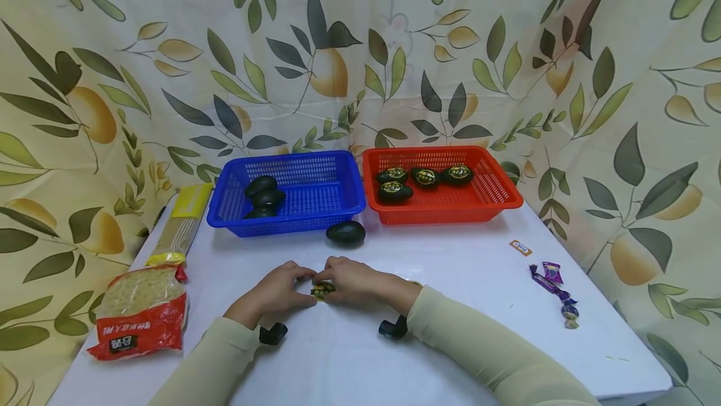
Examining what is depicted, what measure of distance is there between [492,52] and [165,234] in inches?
34.32

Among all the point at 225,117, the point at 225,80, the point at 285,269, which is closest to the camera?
the point at 285,269

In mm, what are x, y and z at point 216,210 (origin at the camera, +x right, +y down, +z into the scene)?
(-295, 16, 600)

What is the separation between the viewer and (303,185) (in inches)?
30.85

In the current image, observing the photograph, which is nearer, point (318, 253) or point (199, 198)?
point (318, 253)

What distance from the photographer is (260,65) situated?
1.843 ft

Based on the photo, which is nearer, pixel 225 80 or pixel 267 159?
pixel 225 80

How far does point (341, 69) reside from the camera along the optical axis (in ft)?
1.963

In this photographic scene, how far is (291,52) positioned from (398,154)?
0.390 m

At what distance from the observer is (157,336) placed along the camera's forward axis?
17.86 inches

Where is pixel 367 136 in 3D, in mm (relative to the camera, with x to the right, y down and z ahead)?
(50, -204, 736)

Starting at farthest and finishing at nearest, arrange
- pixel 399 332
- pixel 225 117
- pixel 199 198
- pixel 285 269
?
pixel 199 198, pixel 225 117, pixel 285 269, pixel 399 332

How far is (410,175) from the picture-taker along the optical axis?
777mm

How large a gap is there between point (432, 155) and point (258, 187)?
50.1 centimetres

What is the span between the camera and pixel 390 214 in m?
0.637

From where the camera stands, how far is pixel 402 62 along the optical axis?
0.589 m

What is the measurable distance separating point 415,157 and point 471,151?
15.8cm

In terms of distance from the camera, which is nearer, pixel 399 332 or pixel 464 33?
pixel 399 332

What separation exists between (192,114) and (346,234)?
475mm

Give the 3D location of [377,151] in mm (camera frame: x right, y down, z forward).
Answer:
(80, -161, 759)

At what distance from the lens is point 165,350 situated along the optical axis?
0.451 meters

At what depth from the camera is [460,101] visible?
2.184ft

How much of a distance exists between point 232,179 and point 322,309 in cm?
44.2
